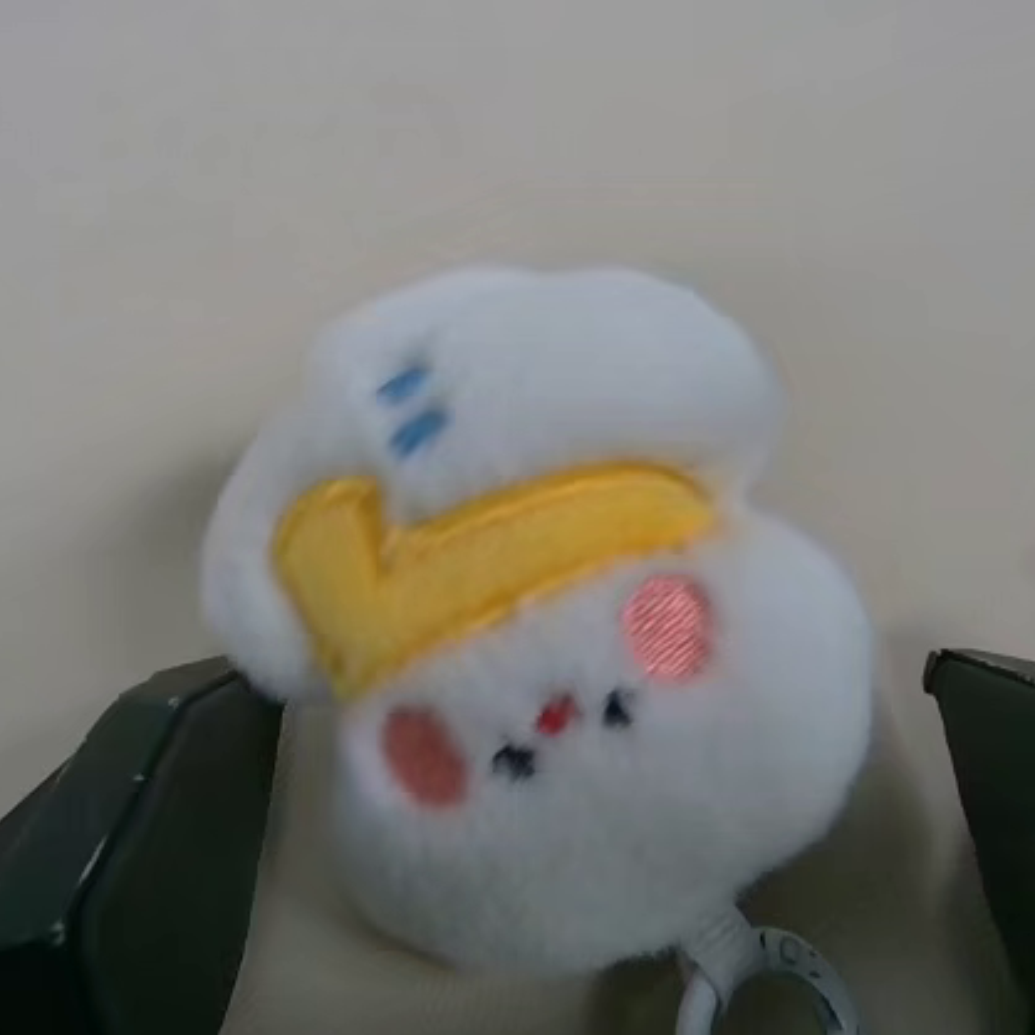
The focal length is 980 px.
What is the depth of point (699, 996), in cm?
9.3
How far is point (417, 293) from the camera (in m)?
0.101
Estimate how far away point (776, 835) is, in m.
0.088
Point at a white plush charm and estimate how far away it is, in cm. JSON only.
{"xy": [536, 620], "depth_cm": 8.5}
